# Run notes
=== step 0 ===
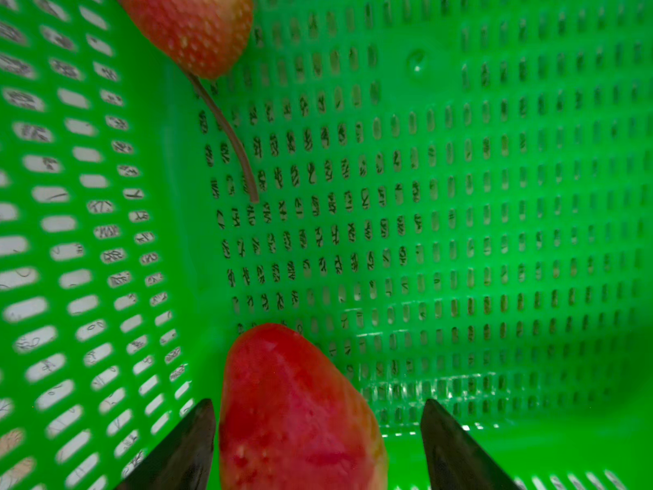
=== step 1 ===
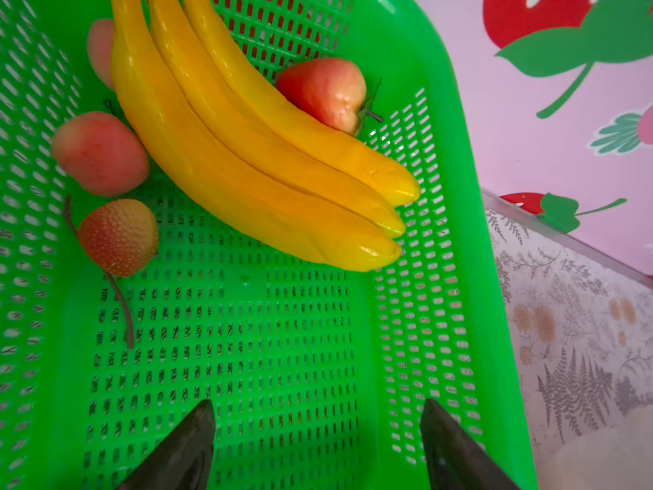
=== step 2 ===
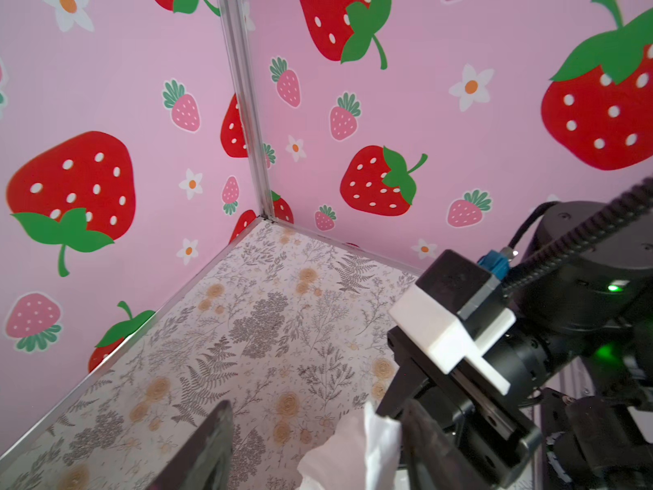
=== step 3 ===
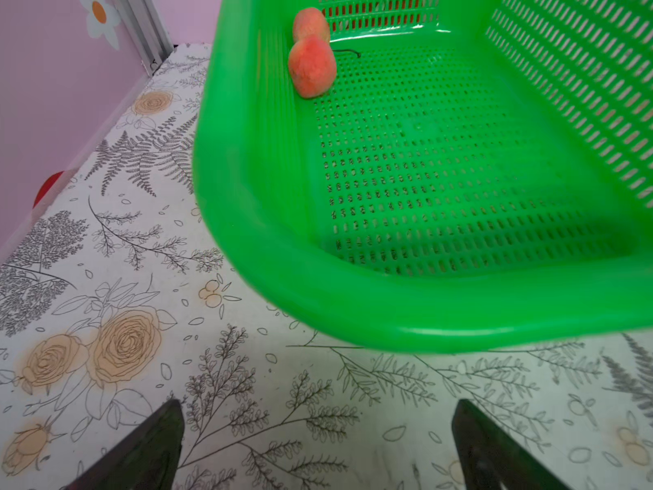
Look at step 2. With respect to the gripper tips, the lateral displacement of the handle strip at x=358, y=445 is 0.5 inches right.
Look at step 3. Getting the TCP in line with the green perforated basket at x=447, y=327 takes 1.1 inches right and 2.0 inches up.
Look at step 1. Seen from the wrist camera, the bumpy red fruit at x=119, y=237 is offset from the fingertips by 4.1 inches left.
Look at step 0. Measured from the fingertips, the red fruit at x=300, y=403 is 0.3 inches away.
